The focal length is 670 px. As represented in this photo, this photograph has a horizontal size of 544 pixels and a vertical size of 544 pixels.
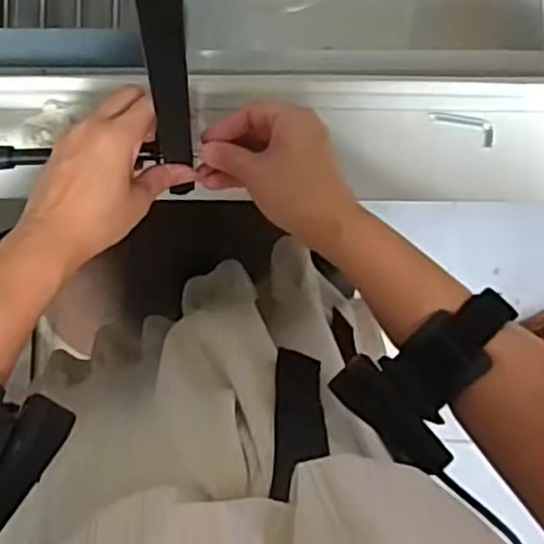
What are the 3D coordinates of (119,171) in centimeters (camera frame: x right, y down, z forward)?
(-9.3, -6.1, 39.7)

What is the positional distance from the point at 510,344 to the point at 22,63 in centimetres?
41.5

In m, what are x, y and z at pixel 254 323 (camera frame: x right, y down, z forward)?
(-0.017, 0.039, 0.571)

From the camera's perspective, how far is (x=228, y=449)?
39.6 cm

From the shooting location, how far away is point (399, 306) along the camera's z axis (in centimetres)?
38.6

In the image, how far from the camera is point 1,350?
0.35 meters

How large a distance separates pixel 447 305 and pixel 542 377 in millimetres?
55

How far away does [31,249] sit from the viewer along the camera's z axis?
376 millimetres

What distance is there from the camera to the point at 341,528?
0.28 m

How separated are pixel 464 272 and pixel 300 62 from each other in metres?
0.71

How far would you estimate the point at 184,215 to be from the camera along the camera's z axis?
127.1cm

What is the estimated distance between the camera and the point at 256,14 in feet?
2.47

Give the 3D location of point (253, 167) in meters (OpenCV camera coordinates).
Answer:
(-0.012, -0.068, 0.427)

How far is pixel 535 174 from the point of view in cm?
55.4

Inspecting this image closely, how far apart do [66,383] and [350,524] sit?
451mm

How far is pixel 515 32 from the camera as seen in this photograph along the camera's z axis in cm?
74.0
